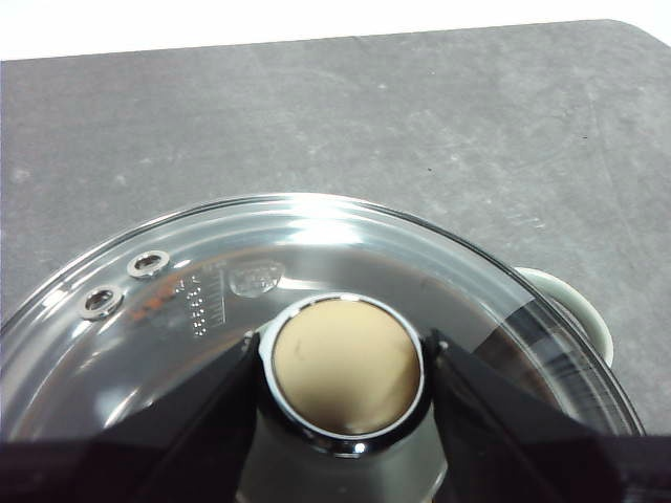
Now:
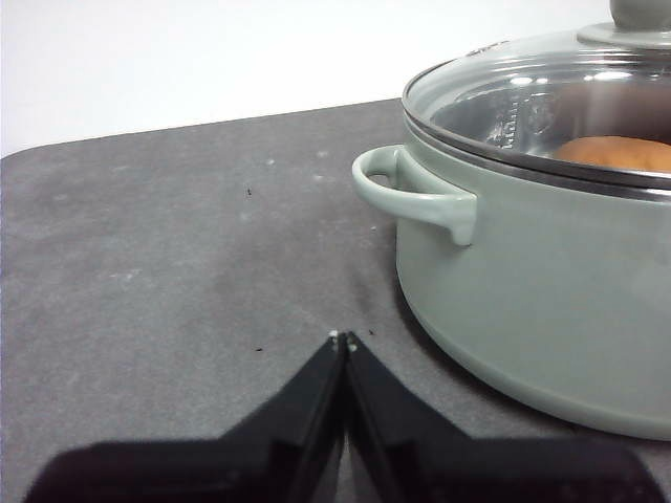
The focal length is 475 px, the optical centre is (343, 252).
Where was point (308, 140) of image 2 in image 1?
[14, 153]
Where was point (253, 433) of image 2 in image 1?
on the gripper
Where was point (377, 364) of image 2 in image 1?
on the gripper
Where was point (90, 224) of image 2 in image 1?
out of view
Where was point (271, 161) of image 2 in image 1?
out of view
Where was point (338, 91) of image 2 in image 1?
[81, 47]
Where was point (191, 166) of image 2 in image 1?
out of view
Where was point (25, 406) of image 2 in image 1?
out of view
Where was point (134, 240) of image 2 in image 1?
out of view
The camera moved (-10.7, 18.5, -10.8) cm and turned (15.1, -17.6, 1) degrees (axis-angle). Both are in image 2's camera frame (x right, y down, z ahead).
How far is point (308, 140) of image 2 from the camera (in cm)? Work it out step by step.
Same point in image 1: (14, 153)
Lens distortion: small
Without the rotation = (14, 153) rotated by (-15.1, 17.6, -1) degrees = (200, 289)
Parallax in y = 289 − 140 = 149 px
Pixels from centre = 289 − 252 = 37 px
Depth = (focal length × move down − pixels from centre × move ahead) / parallax = (475 × 18.5 − 37 × (-10.8)) / 149 = (8787.5 − (-399.6)) / 149 = 9187.1 / 149 = 61.7 cm
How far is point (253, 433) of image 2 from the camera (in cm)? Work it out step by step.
Same point in image 1: it moves with the camera, so can't triangulate
Depth by eye ≈ 8.0 cm
